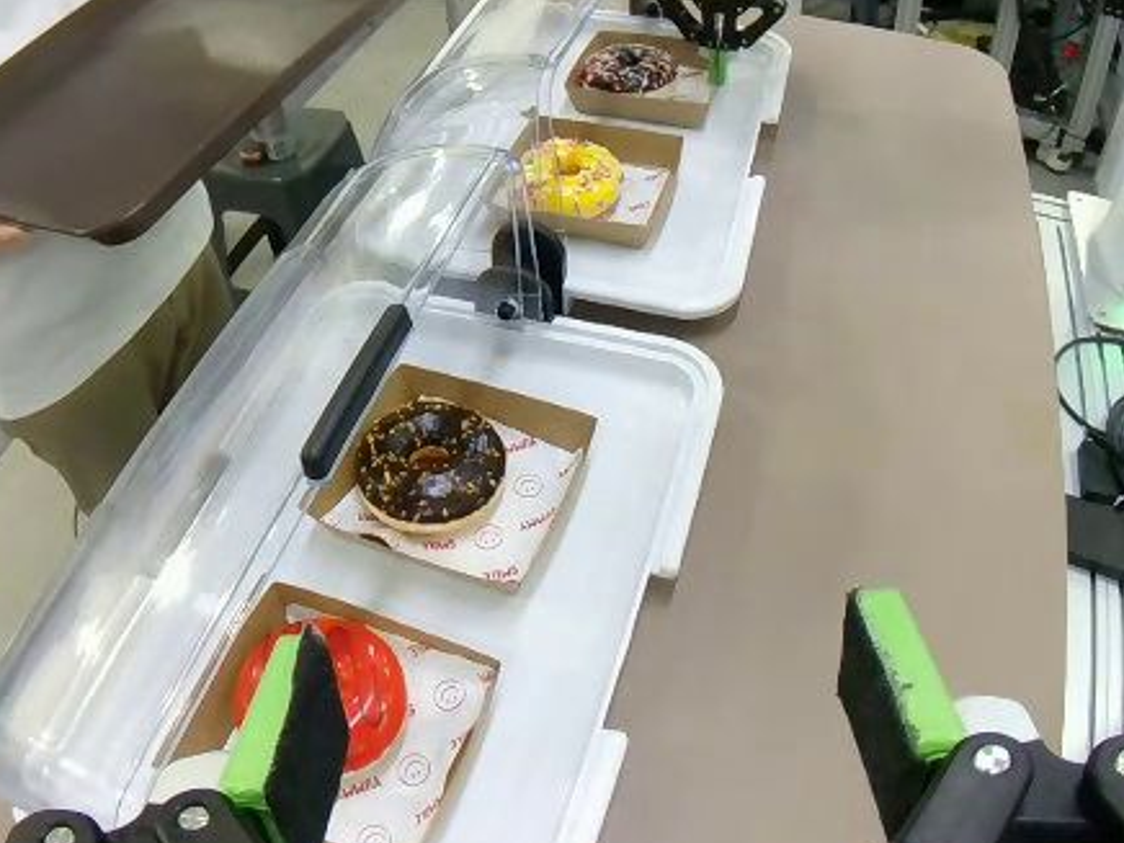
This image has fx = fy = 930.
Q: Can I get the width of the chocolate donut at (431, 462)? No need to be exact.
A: 4 inches
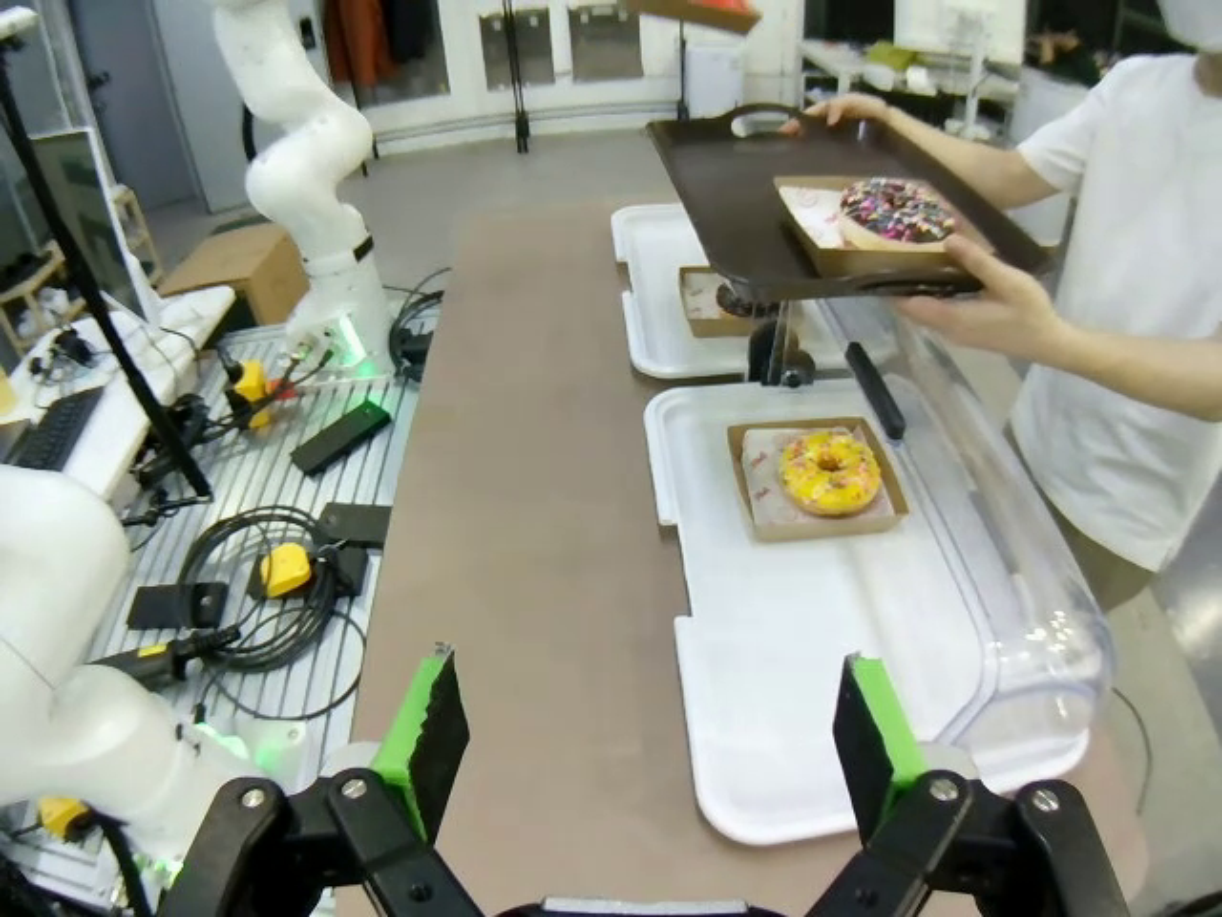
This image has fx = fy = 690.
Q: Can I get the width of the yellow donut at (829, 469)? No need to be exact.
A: 4 inches
